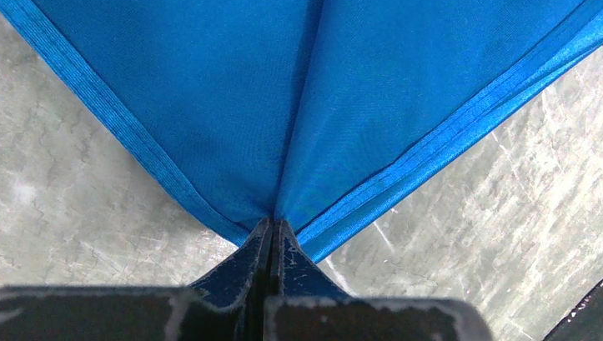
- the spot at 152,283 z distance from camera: 14.6 centimetres
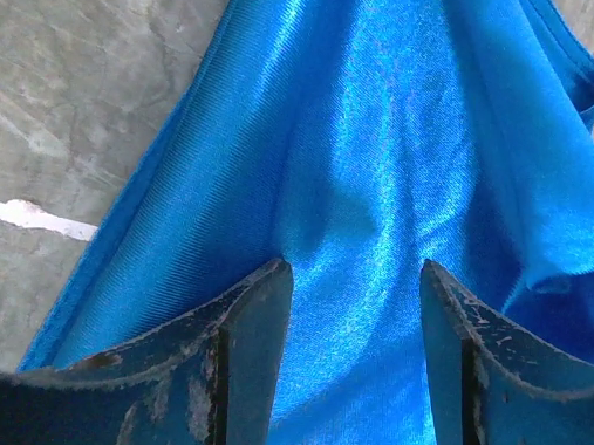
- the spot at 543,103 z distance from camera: 14.9 centimetres
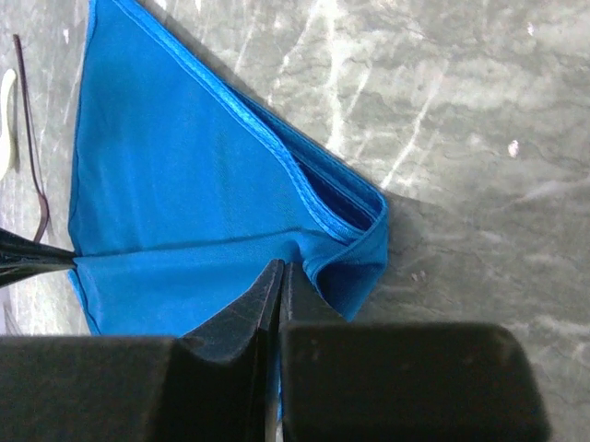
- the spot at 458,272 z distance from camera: 11.2 centimetres
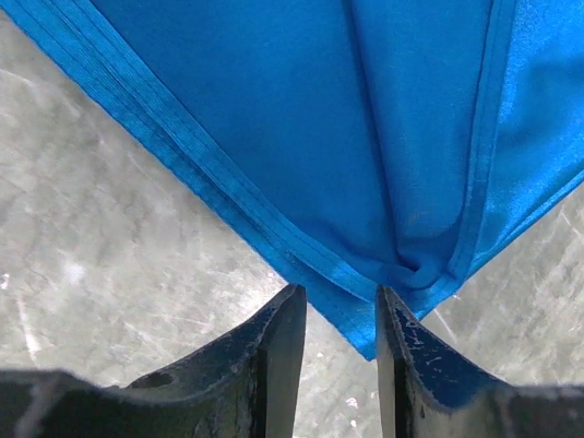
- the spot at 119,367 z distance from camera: 18.3 centimetres
